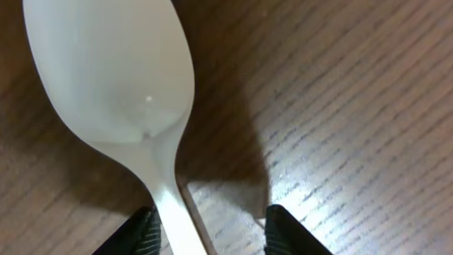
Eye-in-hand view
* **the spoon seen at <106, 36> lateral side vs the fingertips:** left
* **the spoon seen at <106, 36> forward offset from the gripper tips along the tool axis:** 0.007 m
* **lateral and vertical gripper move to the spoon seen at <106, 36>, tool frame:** 0.024 m left; 0.055 m up
